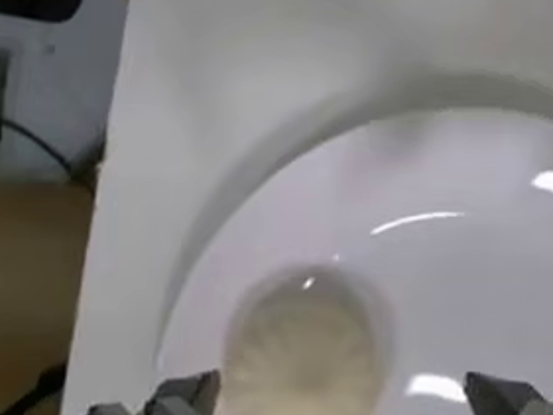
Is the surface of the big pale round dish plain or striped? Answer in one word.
Plain
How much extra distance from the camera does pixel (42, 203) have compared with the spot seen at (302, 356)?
77.5 cm.
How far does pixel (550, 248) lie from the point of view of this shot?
32.5 cm.
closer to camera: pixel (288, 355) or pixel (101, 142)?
Pixel (288, 355).
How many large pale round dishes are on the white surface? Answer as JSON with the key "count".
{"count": 1}
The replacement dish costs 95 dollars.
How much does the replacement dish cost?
95 dollars
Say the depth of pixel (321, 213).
32.5 cm.
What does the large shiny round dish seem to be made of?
Glossy ceramic or plastic
